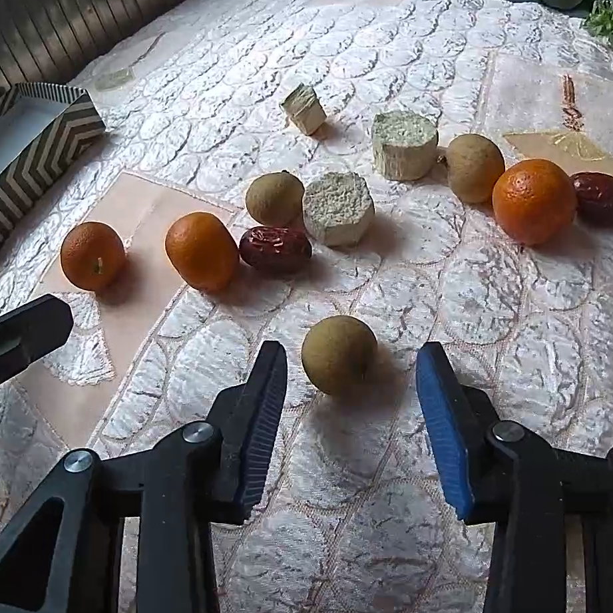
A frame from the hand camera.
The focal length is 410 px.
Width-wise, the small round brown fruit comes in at 0.9 inches.
